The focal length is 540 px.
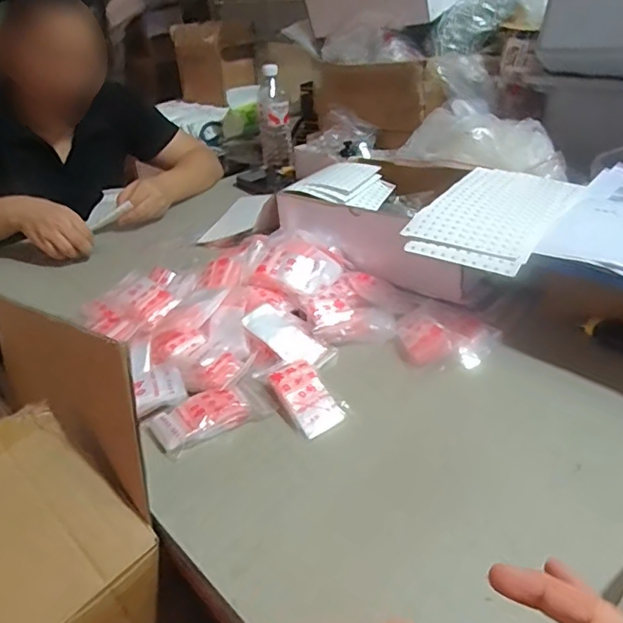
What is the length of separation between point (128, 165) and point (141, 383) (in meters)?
0.77

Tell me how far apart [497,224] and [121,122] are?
2.706ft

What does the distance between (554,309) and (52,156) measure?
3.163 feet

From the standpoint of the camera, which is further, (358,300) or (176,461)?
(358,300)

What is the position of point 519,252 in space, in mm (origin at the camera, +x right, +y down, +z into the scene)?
(216, -61, 561)

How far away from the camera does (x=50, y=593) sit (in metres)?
0.39

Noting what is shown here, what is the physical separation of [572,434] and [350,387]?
20.8 cm

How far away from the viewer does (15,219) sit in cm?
84.8

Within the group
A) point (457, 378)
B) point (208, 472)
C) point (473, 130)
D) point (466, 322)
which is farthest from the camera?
point (473, 130)

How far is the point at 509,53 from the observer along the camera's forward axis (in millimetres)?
891

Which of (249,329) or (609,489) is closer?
(609,489)

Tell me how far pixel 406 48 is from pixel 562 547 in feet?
2.75

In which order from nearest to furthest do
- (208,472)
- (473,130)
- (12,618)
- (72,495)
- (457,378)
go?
(12,618), (72,495), (208,472), (457,378), (473,130)

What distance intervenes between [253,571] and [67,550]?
5.66 inches

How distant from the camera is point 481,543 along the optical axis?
40.6cm

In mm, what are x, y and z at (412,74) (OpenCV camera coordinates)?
(168, -394, 897)

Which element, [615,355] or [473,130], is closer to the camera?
[615,355]

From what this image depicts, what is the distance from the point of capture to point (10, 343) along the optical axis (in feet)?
2.03

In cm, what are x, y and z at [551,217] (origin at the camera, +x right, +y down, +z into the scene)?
(27.5, -10.8, 61.7)

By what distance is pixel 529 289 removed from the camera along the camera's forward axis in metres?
0.66

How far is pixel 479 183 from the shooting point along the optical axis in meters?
0.70

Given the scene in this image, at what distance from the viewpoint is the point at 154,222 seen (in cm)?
99.1

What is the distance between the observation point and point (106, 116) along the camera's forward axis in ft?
3.52
